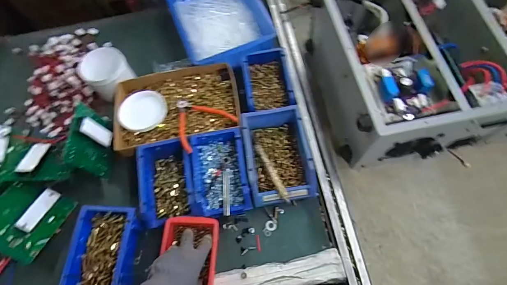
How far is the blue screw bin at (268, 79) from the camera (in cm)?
67.2
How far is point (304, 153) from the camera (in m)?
0.557
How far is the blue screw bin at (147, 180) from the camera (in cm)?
59.0
